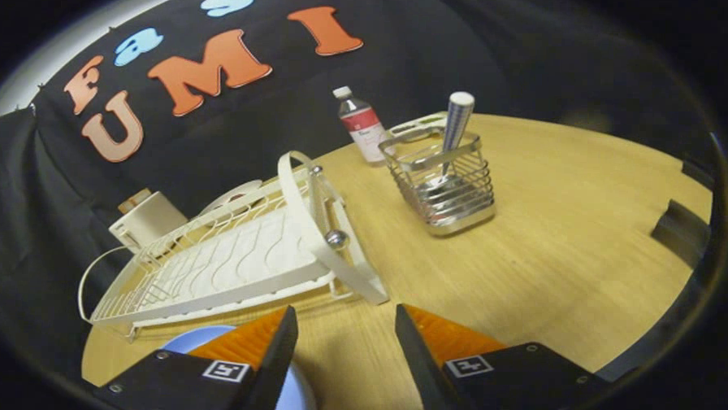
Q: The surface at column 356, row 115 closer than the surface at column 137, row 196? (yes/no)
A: Yes.
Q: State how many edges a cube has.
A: A cube has twelve edges.
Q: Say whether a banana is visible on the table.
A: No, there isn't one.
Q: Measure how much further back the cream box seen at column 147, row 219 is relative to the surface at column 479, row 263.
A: 31.9 centimeters.
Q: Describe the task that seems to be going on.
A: The gripper seems to be handling a blue dish near a dish rack, perhaps to put it in the rack.
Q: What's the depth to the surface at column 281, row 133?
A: 71.3 centimeters.
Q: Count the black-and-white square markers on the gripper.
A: There are two square markers on the gripper.
